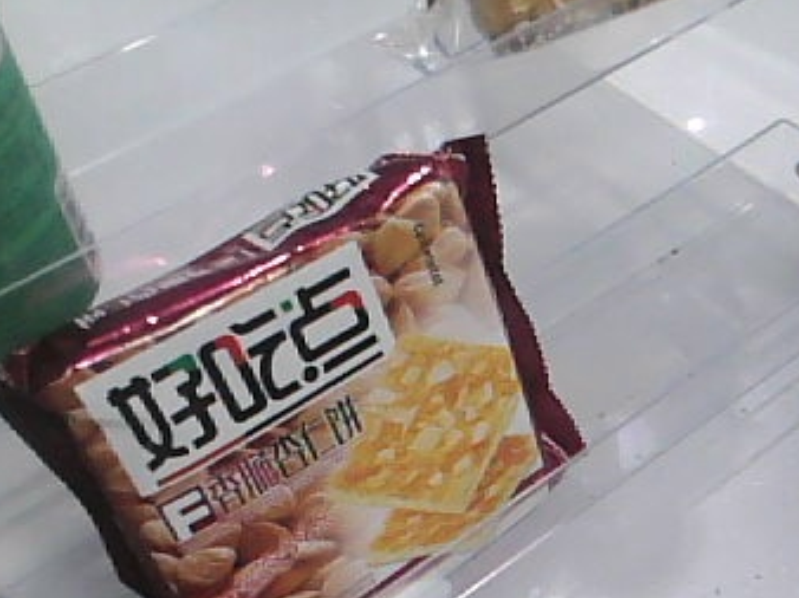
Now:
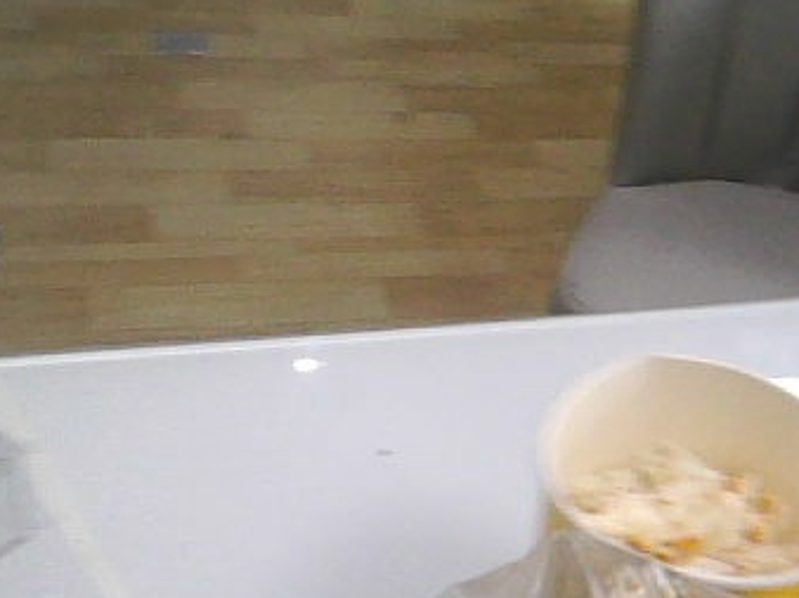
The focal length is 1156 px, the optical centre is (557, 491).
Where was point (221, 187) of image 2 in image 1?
out of view
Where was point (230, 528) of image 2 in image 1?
out of view
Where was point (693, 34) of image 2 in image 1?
out of view
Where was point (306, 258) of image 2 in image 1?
out of view
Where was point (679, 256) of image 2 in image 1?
out of view
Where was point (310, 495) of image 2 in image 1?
out of view
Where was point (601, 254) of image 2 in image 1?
out of view
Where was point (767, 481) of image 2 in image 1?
out of view
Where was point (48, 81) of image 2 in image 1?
out of view
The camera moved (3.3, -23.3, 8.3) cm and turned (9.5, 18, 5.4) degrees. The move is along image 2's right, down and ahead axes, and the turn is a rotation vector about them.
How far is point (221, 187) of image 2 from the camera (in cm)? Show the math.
Match in image 1: out of view, so can't triangulate
Depth by eye ≈ 224.7 cm
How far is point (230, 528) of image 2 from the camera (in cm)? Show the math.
Match in image 1: out of view, so can't triangulate
Depth by eye ≈ 60.0 cm
